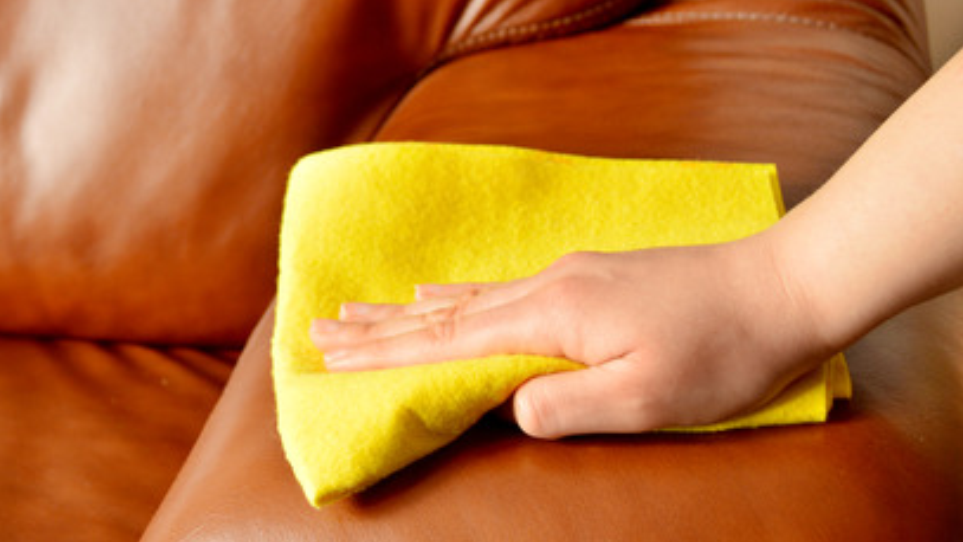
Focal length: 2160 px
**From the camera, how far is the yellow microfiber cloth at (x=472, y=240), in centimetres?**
74.6 centimetres.

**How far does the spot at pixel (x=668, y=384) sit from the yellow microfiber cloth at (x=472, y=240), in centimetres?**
12.0 centimetres.

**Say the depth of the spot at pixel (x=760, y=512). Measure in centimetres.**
62.2 centimetres.

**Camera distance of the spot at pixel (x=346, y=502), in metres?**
0.661 metres.

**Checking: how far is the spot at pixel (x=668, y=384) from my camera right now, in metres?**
0.643 metres.

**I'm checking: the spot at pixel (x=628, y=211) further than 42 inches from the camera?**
No.

